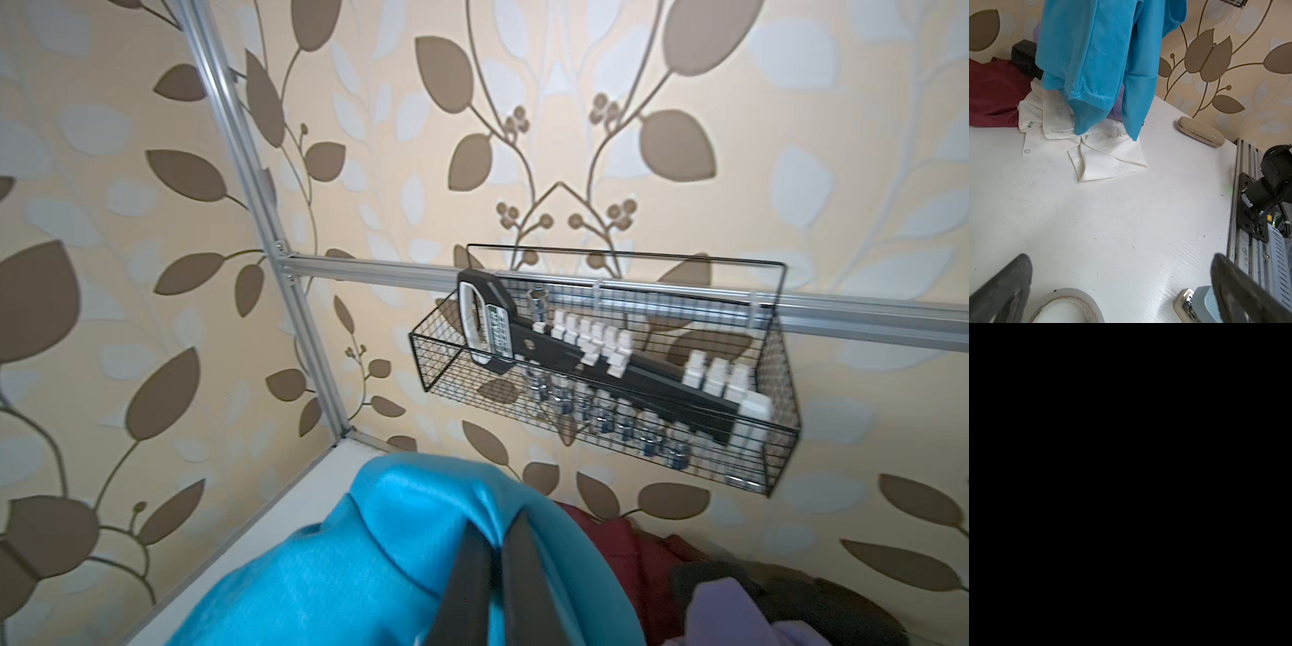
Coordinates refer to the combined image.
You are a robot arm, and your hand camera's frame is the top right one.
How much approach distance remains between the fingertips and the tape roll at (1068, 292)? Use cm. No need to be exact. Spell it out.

Six centimetres

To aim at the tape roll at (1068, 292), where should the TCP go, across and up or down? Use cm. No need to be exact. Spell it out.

Left by six centimetres, down by thirteen centimetres

